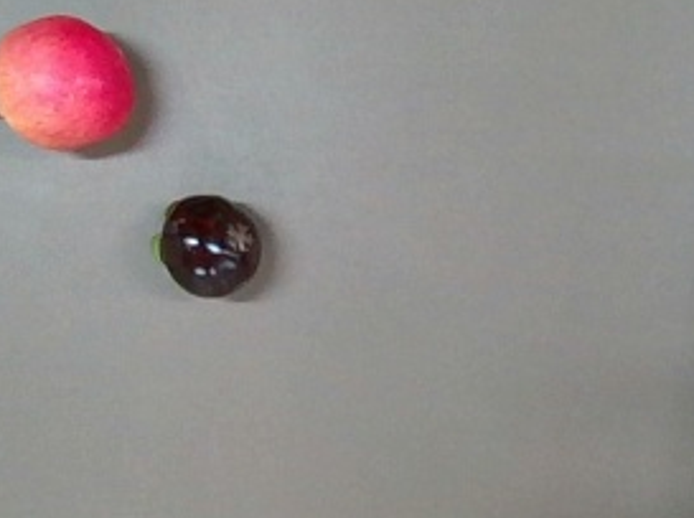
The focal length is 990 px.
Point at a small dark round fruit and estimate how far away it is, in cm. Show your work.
Position in the image: (207, 242)
Opposite edges: (171, 206), (245, 280)
Size in pixels = √((245 − 171)² + (280 − 206)²) = 105 px
Physical size ≈ 6.1 cm
Distance from the camera = focal length × physical size / size in pixels = 990 × 6.1 / 105 = 57.5 cm
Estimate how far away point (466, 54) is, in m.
0.599
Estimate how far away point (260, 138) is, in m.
0.611
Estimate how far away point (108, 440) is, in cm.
64.5
